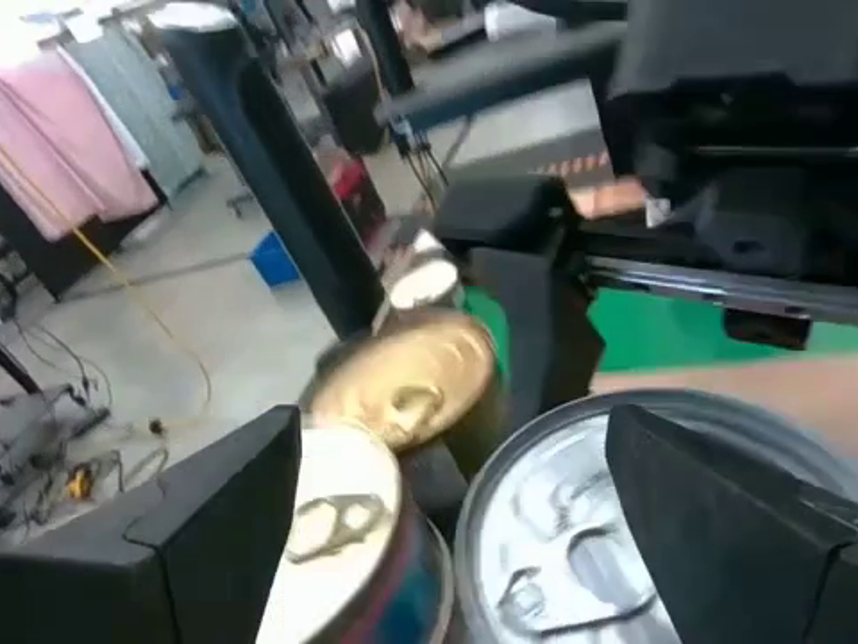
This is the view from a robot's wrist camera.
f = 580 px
Q1. To get the tool pointing straight at the silver-topped can located at (551, 573), which way do I go and by how much?
A1. 1.9 centimetres to the right, then 2.8 centimetres down.

Q2. Estimate the distance from the camera to the silver-topped can located at (551, 573).
A2. 11.3 centimetres.

